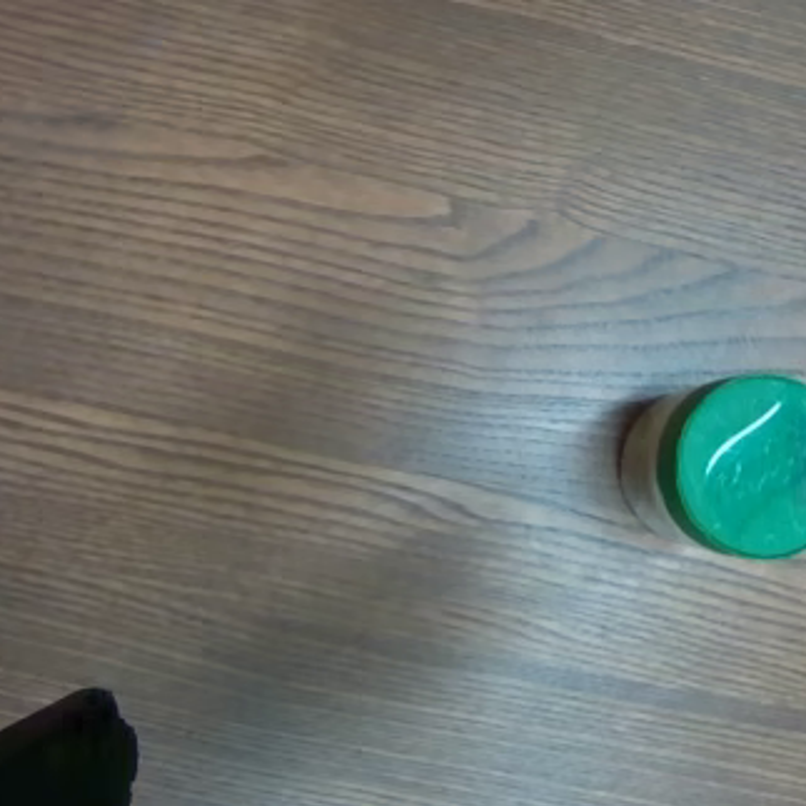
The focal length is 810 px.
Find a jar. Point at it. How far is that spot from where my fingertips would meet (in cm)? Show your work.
Where the fingertips would meet: pixel (515, 738), depth: about 9.5 cm
Jar: pixel (739, 447), depth: about 28.0 cm
Ahead = object depth - fingertip depth = 28.0 - 9.5 = 18.5 cm
Right of the fingertips: about 7.5 cm
Down from the fingertips: about -3.5 cm
Straight-line distance = sqrt(ahead^2 + right^2 + down^2) = sqrt(18.5^2 + 7.5^2 + (-3.5)^2) = 20.3 cm
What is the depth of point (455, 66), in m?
0.358
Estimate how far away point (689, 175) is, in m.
0.369
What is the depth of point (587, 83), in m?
0.365
